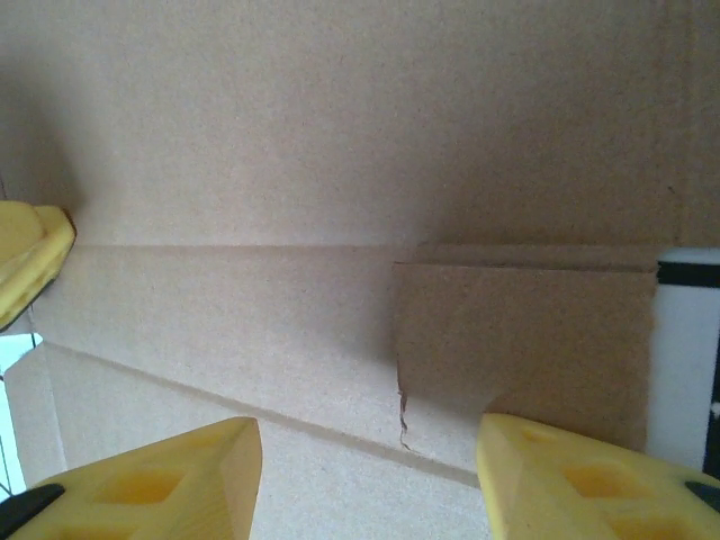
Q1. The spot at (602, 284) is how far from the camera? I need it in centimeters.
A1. 7.8 cm

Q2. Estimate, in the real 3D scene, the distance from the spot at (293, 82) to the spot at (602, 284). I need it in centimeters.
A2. 8.4 cm

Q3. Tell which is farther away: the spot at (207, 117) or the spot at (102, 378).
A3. The spot at (102, 378)

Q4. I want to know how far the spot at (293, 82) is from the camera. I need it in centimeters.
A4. 11.1 cm

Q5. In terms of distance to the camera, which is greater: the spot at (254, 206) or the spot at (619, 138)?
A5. The spot at (254, 206)

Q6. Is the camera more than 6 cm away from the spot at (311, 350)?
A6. Yes

